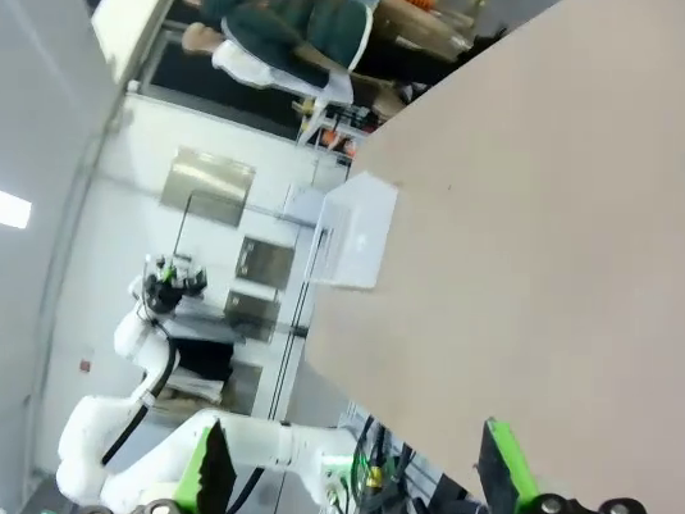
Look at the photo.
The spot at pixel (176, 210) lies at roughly 4.10 metres from the camera.
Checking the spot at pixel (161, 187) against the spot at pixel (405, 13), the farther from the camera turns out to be the spot at pixel (161, 187).
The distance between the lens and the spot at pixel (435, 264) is 0.65 metres.
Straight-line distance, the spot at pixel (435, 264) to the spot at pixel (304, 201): 3.72 metres.
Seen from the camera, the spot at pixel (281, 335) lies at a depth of 4.36 metres.
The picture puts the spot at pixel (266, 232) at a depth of 4.35 metres.
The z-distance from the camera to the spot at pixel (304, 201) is 4.30 metres.
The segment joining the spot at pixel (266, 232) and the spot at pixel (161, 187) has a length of 1.08 metres.
